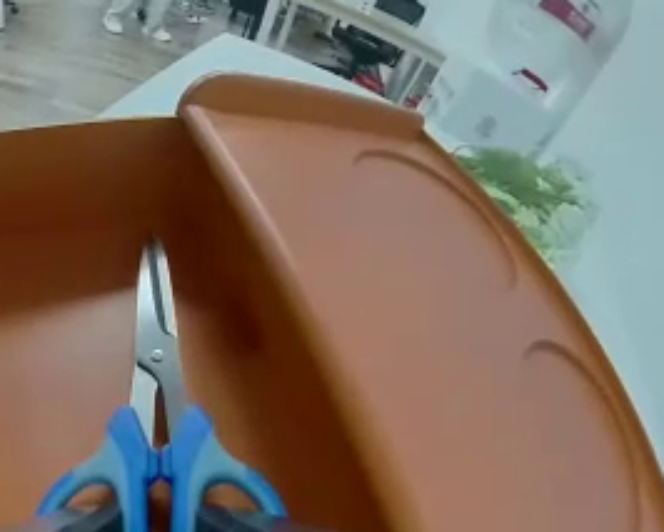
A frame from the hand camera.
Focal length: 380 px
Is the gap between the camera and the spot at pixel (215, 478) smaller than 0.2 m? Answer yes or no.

yes

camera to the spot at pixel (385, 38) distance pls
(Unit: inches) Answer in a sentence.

The distance between the lens and the spot at pixel (385, 38) is 74.0 in.

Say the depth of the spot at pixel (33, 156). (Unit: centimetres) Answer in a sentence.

Seen from the camera, the spot at pixel (33, 156) lies at a depth of 10.6 cm.

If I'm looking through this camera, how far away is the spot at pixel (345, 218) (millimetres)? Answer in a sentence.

The spot at pixel (345, 218) lies at roughly 137 mm from the camera.

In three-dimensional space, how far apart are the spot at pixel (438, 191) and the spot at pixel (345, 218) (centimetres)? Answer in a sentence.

The distance of the spot at pixel (438, 191) from the spot at pixel (345, 218) is about 7.4 cm.

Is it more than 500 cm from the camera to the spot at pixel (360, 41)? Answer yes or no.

no

